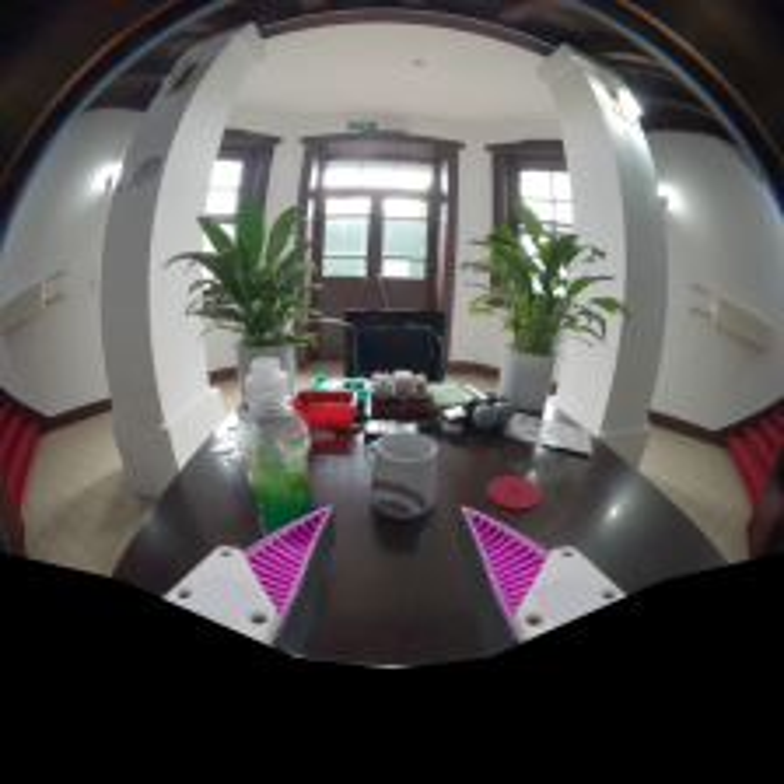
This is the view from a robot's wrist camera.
Prompt: Ignore everything else; how wide is the pale cup @ (407, 474)?
(A) 8.3 centimeters (B) 1.0 centimeters (C) 2.0 centimeters (D) 4.1 centimeters
Response: (A) 8.3 centimeters

Prompt: From the image, estimate how long the pale cup @ (407, 474) really is.
(A) 12.0 centimeters (B) 17.6 centimeters (C) 8.1 centimeters
Response: (A) 12.0 centimeters

Prompt: I want to know how far the dark double door @ (376, 239) is from the bare dark table @ (404, 603).
(A) 398.9 centimeters (B) 207.1 centimeters
Response: (A) 398.9 centimeters

Prompt: From the camera's point of view, which is nearer: the dark double door @ (376, 239) or the red container @ (330, 411)?
(A) the dark double door (B) the red container
Response: (B) the red container

Prompt: what is distance of the pale cup @ (407, 474) to the camera
(A) 74.5 centimeters (B) 52.9 centimeters (C) 37.6 centimeters
Response: (C) 37.6 centimeters

